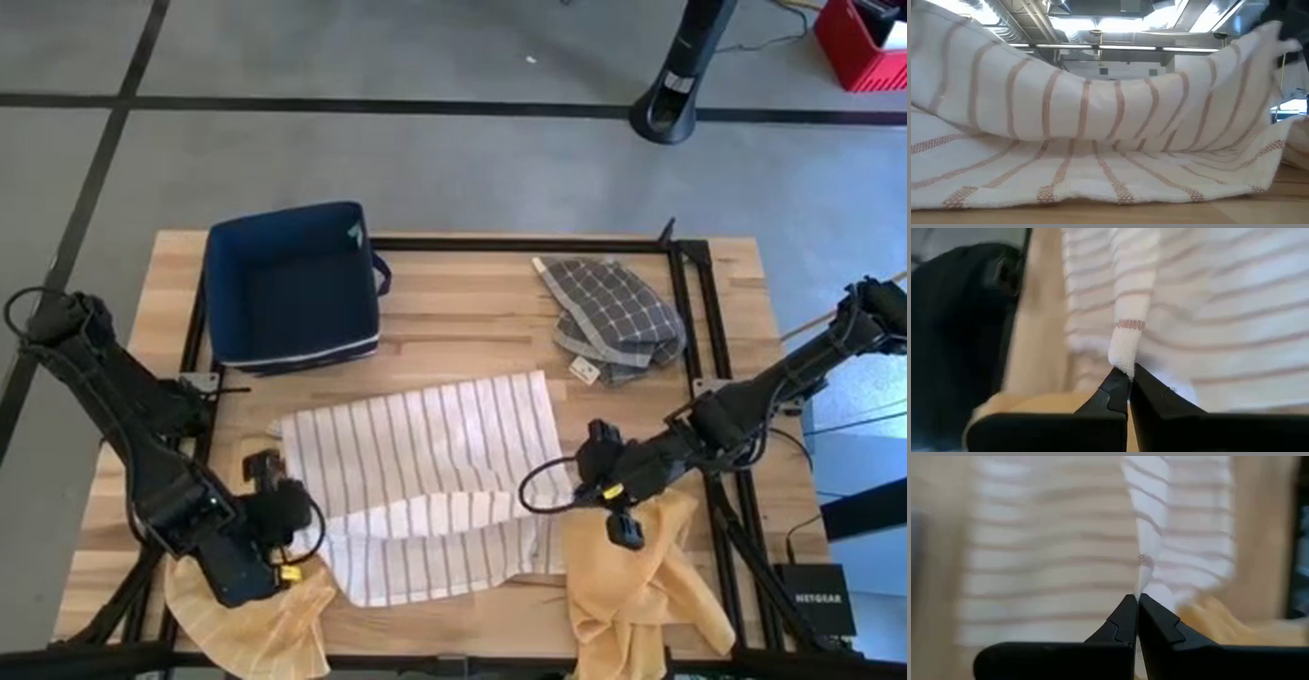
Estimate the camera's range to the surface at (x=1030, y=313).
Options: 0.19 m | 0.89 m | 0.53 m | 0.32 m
0.32 m
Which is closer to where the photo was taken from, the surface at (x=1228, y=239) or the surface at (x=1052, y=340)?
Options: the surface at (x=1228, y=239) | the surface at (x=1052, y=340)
the surface at (x=1228, y=239)
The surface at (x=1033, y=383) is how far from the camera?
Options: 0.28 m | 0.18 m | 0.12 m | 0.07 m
0.28 m
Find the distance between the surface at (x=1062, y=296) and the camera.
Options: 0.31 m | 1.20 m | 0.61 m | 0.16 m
0.31 m
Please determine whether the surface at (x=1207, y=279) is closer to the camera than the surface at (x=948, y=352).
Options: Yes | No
Yes
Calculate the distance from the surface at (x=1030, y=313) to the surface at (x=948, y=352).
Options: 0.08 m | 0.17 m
0.17 m
